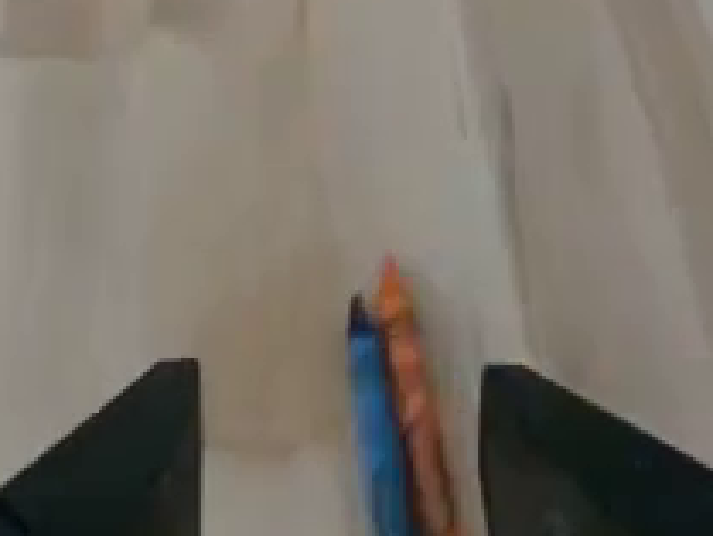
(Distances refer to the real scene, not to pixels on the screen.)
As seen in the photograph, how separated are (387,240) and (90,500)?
20.7 cm

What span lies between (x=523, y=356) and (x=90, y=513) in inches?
7.84

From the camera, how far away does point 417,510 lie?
0.236 m

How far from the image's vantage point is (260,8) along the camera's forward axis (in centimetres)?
32.1

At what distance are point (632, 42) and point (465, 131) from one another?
6.1 cm

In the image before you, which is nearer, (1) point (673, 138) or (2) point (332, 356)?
(2) point (332, 356)

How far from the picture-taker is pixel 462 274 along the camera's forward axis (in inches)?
10.79

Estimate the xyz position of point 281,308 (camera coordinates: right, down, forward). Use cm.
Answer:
(-1.9, 1.0, 26.6)

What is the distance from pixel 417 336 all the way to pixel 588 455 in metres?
0.176

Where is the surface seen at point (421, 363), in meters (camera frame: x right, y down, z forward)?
(0.014, 0.021, 0.254)

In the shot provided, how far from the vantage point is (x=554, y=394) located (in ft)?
0.331

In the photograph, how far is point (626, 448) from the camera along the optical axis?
8.8 cm

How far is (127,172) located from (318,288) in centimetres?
6.1

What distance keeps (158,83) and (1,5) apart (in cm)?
5.8

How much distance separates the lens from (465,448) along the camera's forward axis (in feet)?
0.815

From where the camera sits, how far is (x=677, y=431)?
0.837 feet

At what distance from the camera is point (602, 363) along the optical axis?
0.263 meters

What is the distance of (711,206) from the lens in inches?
11.43

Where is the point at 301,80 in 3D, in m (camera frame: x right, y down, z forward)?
(-0.016, -0.052, 0.306)
